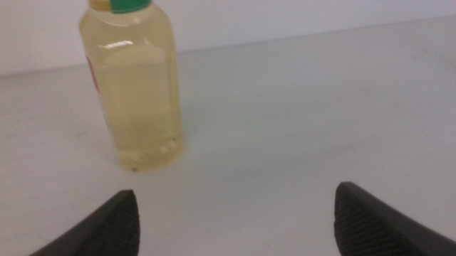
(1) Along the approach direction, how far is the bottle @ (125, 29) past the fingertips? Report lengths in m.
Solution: 0.123 metres
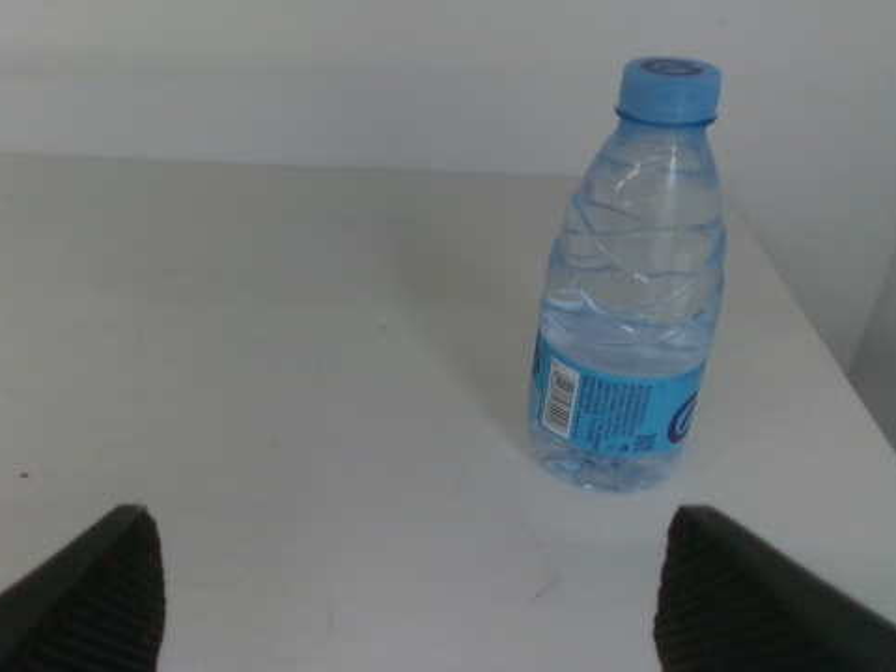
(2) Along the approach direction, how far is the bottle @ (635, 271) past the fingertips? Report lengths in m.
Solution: 0.183 metres
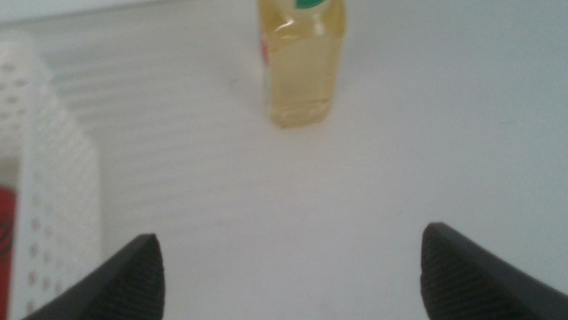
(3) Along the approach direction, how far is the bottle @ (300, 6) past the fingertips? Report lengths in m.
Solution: 0.187 metres
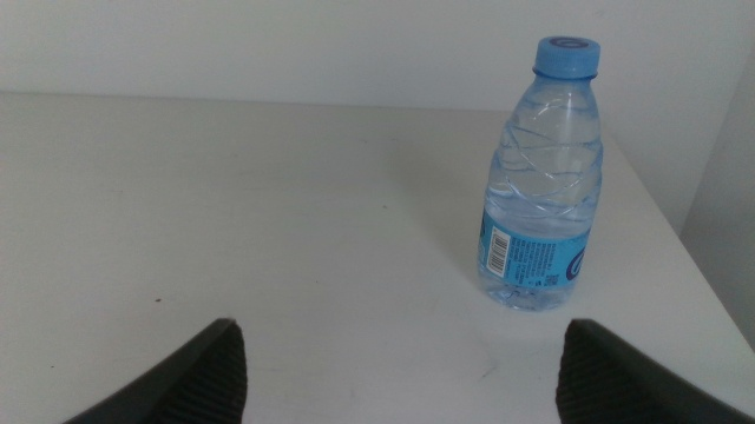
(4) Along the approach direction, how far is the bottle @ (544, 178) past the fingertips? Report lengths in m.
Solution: 0.183 metres
